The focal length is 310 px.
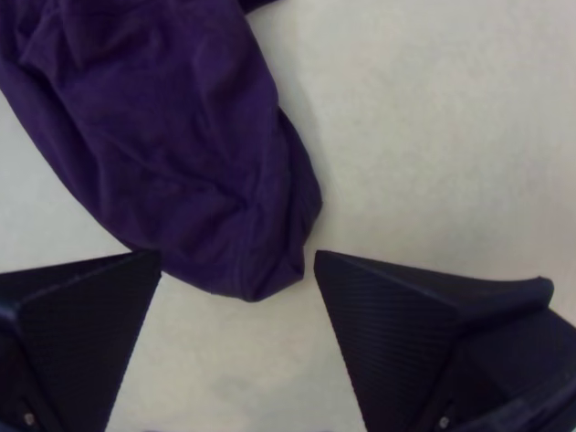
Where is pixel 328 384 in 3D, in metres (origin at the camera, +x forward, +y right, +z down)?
(0.203, 0.033, 0.122)

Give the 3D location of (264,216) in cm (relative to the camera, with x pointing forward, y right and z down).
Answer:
(16.9, -1.3, 0.0)

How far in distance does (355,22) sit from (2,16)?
0.29m

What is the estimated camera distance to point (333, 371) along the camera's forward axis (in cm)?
20.3

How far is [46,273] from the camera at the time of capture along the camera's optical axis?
55 mm

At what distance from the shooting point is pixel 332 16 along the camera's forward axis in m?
0.19

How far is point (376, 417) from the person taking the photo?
0.256 feet

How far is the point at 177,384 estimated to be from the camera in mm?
204

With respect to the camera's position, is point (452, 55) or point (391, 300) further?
point (452, 55)

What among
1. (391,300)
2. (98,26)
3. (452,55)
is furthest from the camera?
(452,55)

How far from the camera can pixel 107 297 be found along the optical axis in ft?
0.23

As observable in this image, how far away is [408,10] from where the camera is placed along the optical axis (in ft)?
0.62

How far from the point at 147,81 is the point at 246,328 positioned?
0.560 feet

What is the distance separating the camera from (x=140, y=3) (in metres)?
0.16

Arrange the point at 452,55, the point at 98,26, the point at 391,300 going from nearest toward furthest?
the point at 391,300
the point at 98,26
the point at 452,55

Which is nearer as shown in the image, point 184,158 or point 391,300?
point 391,300

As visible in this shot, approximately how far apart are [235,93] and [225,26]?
0.146 ft

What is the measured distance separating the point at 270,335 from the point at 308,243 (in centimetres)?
6.8

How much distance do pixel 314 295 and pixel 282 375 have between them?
0.213 feet

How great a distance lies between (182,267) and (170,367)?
9.0 centimetres

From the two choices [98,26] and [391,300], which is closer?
[391,300]

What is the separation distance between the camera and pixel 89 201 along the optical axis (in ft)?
0.53

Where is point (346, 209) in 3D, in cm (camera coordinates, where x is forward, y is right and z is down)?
(19.7, 3.7, -0.4)
